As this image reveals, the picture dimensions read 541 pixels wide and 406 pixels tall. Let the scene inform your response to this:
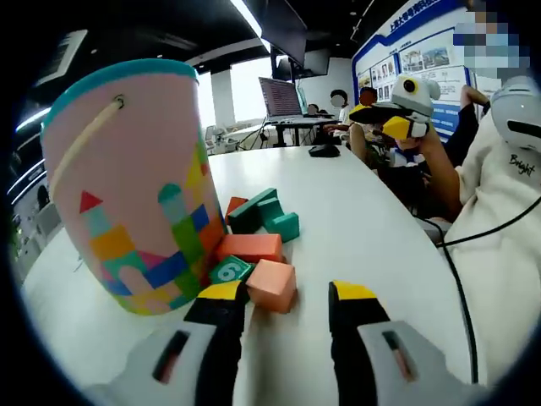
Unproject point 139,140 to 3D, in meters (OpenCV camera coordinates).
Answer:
(-0.088, -0.040, 0.078)

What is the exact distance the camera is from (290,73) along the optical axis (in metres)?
1.313

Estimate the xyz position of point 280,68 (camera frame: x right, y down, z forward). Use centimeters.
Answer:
(-2.4, -135.5, 139.3)

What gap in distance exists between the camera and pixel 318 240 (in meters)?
0.202

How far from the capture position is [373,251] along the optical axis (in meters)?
0.174

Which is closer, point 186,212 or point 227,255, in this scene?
point 186,212

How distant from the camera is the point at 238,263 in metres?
0.141

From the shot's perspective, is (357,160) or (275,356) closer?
(275,356)

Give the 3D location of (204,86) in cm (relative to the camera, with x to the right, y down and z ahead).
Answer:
(-219.1, -330.1, 379.9)

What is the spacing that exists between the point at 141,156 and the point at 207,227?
0.086 meters

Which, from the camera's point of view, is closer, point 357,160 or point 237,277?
point 237,277

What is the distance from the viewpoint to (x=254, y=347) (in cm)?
9.9

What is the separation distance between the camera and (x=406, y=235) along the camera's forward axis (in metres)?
0.185

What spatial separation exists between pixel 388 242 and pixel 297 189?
0.647 ft

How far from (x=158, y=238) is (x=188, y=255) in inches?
1.26

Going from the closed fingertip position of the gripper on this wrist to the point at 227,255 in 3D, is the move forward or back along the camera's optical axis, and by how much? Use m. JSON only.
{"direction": "forward", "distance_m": 0.028}

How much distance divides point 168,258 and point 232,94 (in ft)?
16.266

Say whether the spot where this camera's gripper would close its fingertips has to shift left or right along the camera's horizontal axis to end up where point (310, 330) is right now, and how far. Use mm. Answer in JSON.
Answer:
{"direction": "right", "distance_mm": 24}

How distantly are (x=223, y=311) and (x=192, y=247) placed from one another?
7.5cm

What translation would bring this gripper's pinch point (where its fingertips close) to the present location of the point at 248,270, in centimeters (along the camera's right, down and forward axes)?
(-2.4, 0.2, 1.0)

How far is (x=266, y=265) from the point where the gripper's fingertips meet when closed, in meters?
0.016

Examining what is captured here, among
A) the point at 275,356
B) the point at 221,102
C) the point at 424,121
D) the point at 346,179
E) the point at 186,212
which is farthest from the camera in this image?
the point at 221,102

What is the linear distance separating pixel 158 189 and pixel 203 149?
0.062 metres

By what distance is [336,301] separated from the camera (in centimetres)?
8.3

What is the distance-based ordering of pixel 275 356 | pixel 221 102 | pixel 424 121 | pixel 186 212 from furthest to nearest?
pixel 221 102
pixel 424 121
pixel 186 212
pixel 275 356

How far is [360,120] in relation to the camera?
9.61 inches

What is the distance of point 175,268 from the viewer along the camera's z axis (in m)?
0.118
